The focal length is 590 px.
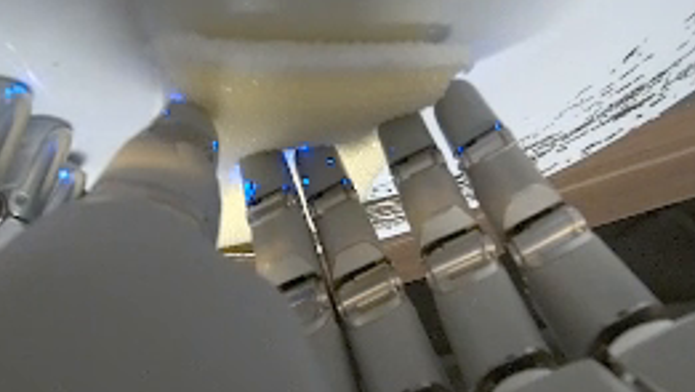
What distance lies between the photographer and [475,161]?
121mm

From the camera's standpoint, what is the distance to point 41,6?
119 mm

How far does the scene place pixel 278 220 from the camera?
127mm

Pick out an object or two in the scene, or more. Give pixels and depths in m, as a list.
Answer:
- pale yellow sponge (302, 62): 0.138 m

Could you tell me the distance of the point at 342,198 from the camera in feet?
0.43

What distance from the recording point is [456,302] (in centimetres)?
10.0

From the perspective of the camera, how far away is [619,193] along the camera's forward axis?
40.0 cm

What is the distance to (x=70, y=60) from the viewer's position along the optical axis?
134mm

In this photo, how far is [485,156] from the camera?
0.12 meters

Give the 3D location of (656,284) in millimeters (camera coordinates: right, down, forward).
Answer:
(262, 70, 502)

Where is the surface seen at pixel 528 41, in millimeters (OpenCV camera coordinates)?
(50, -38, 169)
